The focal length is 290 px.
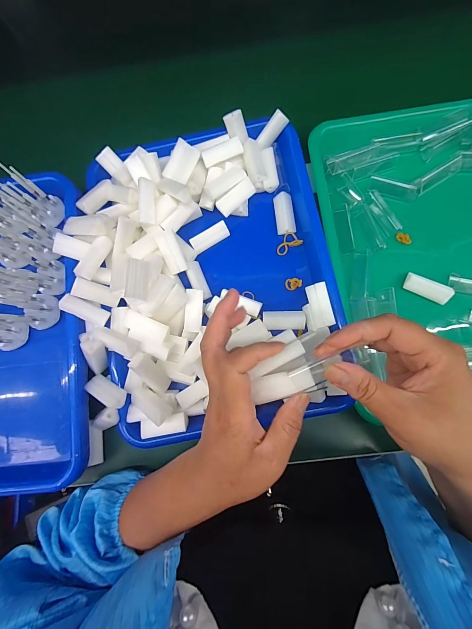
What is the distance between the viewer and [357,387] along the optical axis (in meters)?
0.185

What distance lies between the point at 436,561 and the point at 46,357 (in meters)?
0.380

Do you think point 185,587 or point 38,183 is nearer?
point 185,587

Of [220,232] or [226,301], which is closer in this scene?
[226,301]

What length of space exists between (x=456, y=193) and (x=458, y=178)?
0.016m

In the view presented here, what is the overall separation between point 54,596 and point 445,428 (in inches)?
11.71

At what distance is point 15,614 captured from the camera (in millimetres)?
198

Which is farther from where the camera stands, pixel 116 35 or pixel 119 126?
pixel 119 126

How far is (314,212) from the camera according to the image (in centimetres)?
31.7

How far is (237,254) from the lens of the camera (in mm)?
340

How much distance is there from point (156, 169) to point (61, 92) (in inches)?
49.42

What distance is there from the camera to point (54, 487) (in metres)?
0.272

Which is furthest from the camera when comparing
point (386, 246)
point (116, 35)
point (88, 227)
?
point (116, 35)

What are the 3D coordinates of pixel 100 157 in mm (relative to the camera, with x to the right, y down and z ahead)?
(-151, -176, 322)

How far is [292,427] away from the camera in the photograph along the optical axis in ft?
0.655

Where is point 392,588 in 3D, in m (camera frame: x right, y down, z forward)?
(0.095, 0.165, 0.174)

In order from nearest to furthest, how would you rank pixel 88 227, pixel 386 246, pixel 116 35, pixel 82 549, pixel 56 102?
pixel 82 549, pixel 88 227, pixel 386 246, pixel 116 35, pixel 56 102

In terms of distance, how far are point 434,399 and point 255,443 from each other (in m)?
0.116

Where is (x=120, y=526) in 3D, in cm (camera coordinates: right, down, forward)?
(-10.0, 18.3, 24.7)

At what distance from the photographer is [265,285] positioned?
0.333m

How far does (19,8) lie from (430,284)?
1374 millimetres

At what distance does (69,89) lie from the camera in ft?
3.779

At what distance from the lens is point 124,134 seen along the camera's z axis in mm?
1140
